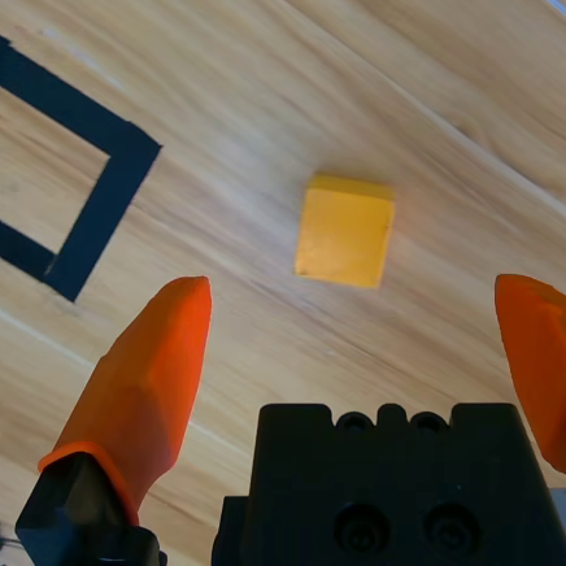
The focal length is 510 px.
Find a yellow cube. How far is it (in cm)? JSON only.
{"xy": [345, 230], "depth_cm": 21.7}
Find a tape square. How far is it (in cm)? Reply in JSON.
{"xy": [65, 91], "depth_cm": 24.2}
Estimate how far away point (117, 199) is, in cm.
25.8
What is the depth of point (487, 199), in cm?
25.1
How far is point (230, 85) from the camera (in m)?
0.239
